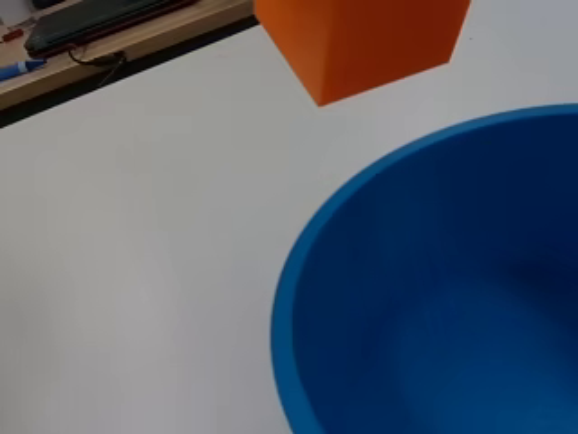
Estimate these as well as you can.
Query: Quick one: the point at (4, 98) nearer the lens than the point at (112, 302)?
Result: No.
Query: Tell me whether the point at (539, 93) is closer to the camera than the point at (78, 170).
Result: Yes.
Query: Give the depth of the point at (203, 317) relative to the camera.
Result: Depth: 31.5cm.
